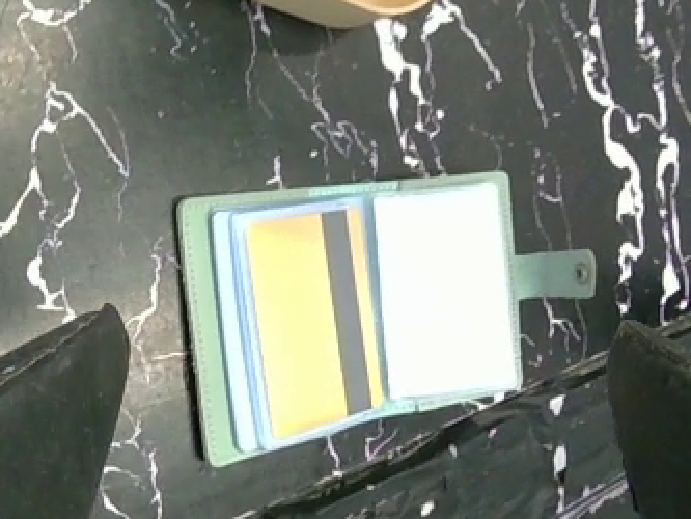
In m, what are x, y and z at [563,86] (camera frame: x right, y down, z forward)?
(0.116, -0.092, 0.425)

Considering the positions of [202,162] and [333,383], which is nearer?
[202,162]

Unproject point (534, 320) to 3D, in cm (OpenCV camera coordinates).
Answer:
(9.8, 3.1, 42.0)

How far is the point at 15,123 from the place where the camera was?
0.28 metres

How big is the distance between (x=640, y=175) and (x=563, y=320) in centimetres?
10.2

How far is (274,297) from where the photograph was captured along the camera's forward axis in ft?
1.06

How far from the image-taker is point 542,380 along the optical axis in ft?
1.39

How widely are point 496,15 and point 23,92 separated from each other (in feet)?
0.75

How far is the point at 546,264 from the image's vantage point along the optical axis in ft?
1.27

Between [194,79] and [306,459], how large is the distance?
0.16m

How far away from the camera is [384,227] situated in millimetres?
353

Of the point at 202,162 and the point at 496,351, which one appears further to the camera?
the point at 496,351

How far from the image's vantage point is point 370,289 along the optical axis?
0.35 m

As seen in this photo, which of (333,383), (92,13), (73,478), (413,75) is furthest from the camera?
(413,75)

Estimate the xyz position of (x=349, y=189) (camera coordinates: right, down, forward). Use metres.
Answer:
(0.002, -0.030, 0.351)

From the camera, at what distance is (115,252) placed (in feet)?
0.99

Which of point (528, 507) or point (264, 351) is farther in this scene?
point (528, 507)

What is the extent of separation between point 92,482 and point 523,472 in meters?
0.32

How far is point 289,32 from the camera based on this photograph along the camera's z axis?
0.34 metres

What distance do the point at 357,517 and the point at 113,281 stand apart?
0.509ft

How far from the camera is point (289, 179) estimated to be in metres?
0.34

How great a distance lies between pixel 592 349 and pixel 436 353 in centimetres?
12.4

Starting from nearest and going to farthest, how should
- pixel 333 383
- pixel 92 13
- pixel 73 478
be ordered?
1. pixel 73 478
2. pixel 92 13
3. pixel 333 383
